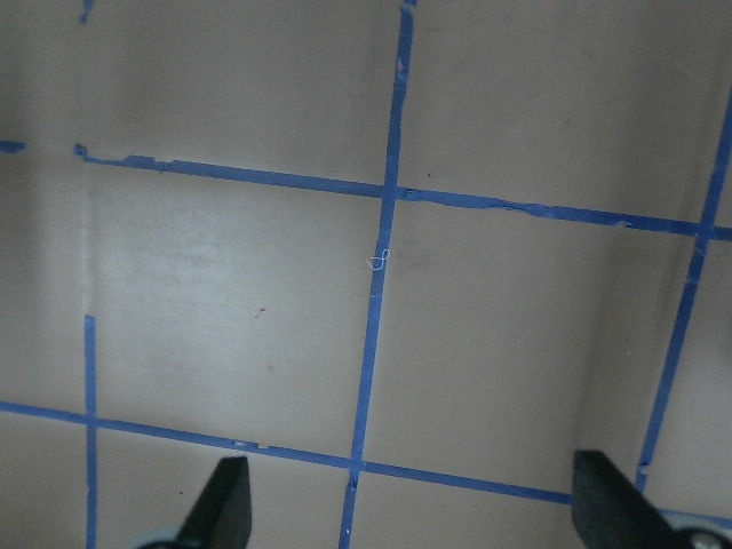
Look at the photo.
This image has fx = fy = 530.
Depth of pixel (x=193, y=240) from the viewer?

445 mm

How far into the scene is pixel (x=101, y=199), counting from the camera?

444 mm

What's the range from the camera to pixel (x=68, y=71)?

421 mm

What is the direct line distance between pixel (x=162, y=150) and pixel (x=193, y=240)?

76 mm

For the log: distance between pixel (x=113, y=64) and pixel (x=335, y=228)?

216 mm

